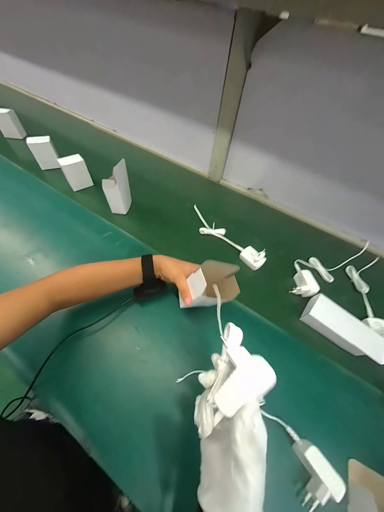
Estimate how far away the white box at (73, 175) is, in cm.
60.0
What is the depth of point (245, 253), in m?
0.507
